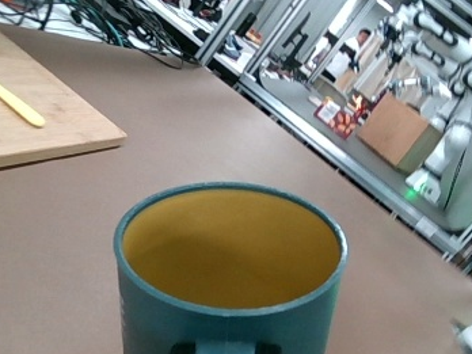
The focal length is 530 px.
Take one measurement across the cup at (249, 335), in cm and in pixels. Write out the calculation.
Actual span ≈ 6.4 cm
Endpoints: (124, 347), (328, 329)
Span in the image = sqrt((328 - 124)^2 + (347 - 329)^2) = 205 px
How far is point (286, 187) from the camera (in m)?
1.062
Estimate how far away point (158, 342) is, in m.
0.152
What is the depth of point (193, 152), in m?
0.869
